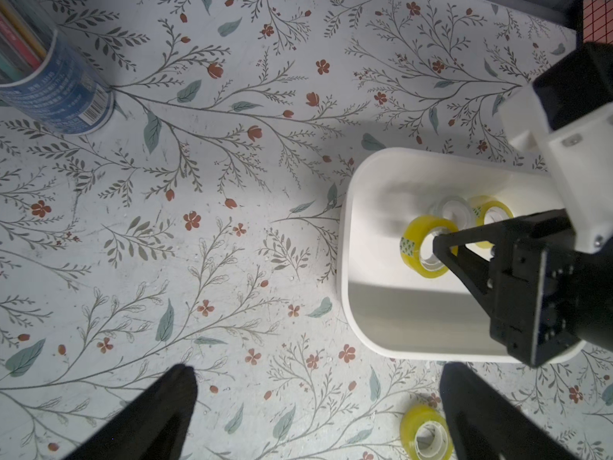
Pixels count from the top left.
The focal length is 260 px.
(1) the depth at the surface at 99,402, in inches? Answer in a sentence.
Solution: In camera coordinates, the surface at 99,402 has a depth of 9.1 inches.
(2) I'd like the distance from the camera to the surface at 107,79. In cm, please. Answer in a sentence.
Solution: The surface at 107,79 sits 26.2 centimetres from the camera.
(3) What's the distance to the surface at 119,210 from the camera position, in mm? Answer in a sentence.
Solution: The distance between the lens and the surface at 119,210 is 250 millimetres.
